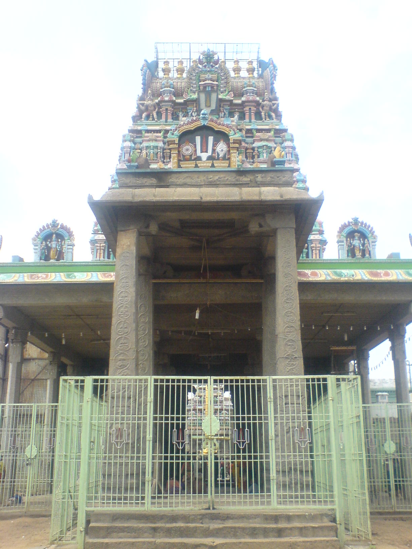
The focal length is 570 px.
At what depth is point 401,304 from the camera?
1814 centimetres

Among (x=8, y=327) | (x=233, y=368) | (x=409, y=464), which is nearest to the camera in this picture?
(x=409, y=464)

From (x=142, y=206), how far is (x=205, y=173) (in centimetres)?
157

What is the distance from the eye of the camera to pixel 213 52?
128 ft

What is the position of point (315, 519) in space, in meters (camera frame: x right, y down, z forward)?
(1.65, 3.70, 8.64)

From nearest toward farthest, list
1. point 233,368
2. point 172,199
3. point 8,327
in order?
point 172,199
point 8,327
point 233,368

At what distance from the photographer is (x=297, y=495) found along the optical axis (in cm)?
952

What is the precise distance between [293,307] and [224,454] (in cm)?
328

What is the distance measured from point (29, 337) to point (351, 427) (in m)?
14.9

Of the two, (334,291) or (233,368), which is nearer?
(334,291)

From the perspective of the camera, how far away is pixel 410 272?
1703 cm

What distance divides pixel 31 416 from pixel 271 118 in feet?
74.5

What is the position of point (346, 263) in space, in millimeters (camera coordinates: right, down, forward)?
(4215, -329, 17188)

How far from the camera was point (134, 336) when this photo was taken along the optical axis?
1075 cm

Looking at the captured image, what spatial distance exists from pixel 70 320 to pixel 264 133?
19.1m

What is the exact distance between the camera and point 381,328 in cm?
2041

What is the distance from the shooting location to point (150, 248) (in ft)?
44.9

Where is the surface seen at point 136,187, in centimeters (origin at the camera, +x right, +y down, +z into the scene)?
(-142, -180, 1175)

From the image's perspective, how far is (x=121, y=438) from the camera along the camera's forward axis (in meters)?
9.46

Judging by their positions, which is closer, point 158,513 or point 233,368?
point 158,513

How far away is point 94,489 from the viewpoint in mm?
8852

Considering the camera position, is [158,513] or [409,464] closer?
[158,513]

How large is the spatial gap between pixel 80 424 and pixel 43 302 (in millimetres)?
7773
